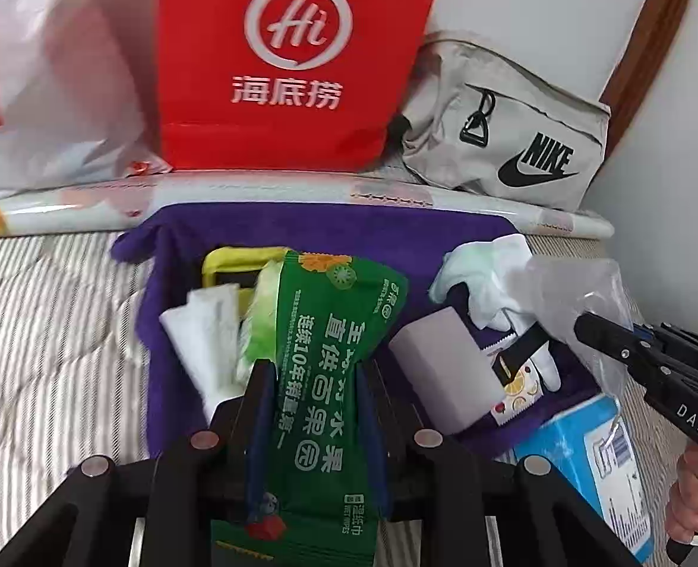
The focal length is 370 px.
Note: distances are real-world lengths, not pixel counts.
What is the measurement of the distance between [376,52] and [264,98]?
0.107 m

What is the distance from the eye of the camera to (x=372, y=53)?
272mm

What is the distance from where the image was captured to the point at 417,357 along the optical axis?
9.17 inches

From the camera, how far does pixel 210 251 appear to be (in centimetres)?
25.2

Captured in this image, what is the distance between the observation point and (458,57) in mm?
316

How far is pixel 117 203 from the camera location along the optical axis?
235 mm

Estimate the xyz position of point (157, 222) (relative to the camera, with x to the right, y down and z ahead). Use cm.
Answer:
(-13.2, -4.2, 22.5)

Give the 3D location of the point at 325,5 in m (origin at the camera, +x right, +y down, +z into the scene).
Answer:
(-0.012, -0.218, 0.226)

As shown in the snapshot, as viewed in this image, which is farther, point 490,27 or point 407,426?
point 490,27

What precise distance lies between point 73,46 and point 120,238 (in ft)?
0.506

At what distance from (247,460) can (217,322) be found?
0.432ft

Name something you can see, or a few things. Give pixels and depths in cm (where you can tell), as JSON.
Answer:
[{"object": "white Miniso bag", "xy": [0, 67]}, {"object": "purple towel", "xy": [321, 228], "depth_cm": 28.9}, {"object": "white card", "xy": [445, 370], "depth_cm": 22.8}, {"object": "blue pack", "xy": [600, 465], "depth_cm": 18.6}]

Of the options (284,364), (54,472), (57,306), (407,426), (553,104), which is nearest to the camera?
(407,426)

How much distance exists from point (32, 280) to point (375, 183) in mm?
311

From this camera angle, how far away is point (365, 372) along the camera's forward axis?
0.109m

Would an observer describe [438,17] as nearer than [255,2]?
No

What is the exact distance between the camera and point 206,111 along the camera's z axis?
0.278 metres

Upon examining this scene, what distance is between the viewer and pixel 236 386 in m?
0.189
